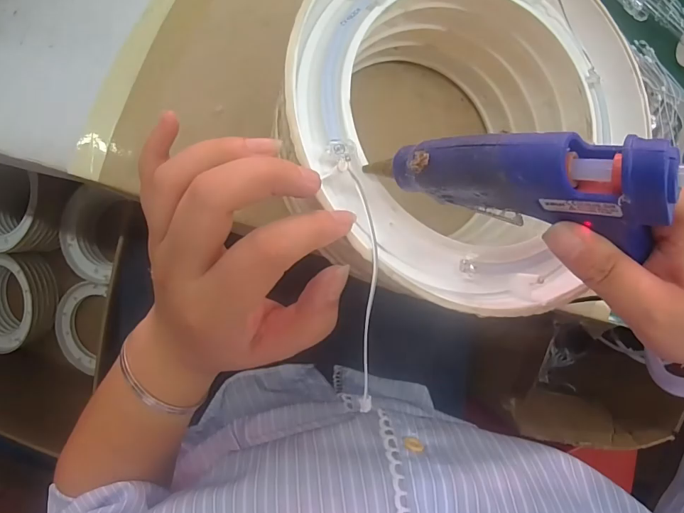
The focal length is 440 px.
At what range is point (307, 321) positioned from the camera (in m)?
0.17

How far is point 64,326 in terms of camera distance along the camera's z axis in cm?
88.1

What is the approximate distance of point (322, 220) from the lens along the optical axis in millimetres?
159

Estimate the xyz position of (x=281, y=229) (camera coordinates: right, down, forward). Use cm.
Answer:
(-2.1, -0.9, 14.9)

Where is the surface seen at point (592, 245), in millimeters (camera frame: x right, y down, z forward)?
(87, -4, 136)

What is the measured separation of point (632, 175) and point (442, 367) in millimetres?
506

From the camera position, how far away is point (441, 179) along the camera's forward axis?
6.15 inches

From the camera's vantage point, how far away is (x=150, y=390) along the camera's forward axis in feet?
0.68

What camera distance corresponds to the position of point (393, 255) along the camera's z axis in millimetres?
213

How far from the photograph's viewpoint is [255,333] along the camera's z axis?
184mm

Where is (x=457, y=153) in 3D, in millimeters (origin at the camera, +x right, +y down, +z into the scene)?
(39, -36, 146)

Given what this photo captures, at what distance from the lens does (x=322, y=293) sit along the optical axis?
169 millimetres

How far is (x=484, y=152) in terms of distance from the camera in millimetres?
138
